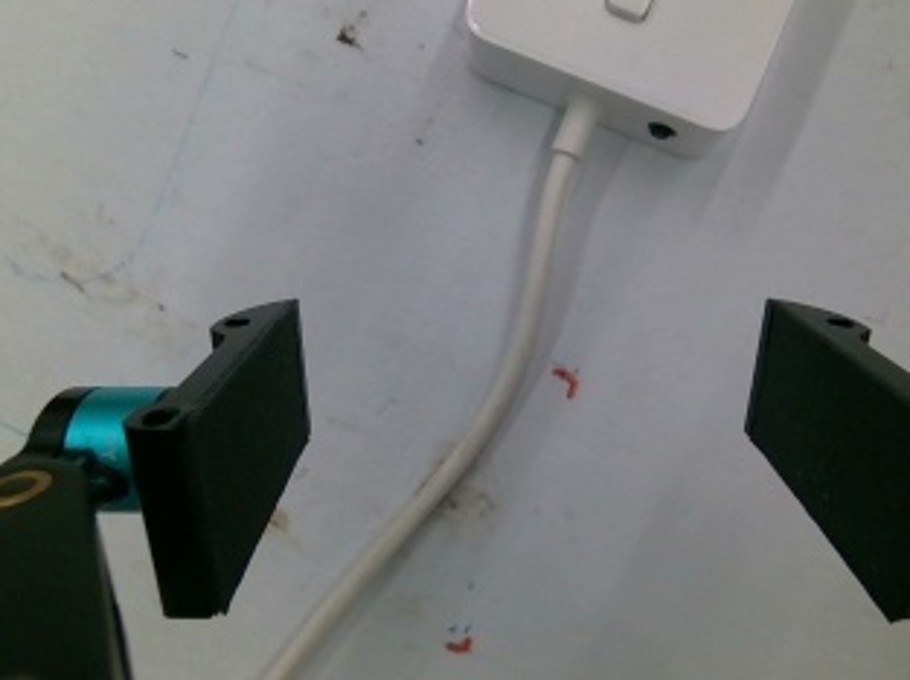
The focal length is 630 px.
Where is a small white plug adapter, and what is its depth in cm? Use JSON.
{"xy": [661, 47], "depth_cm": 17.7}
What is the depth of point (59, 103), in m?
0.216
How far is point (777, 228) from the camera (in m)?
0.205
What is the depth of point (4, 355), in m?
0.219
